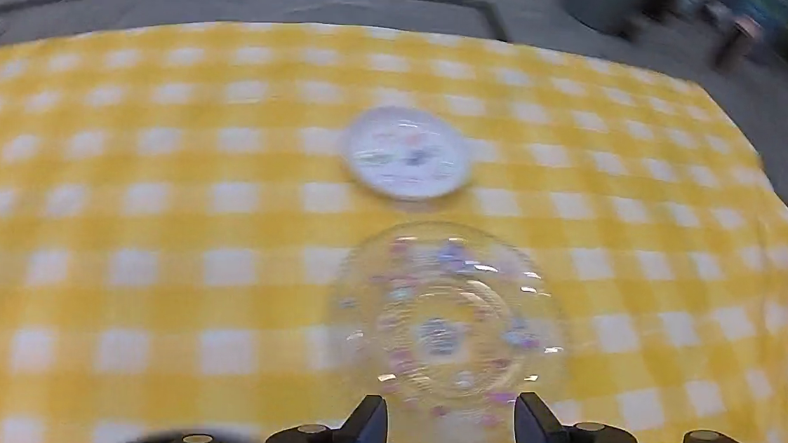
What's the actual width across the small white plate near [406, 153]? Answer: 9.4 cm
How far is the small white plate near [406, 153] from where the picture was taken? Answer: 38.2 cm
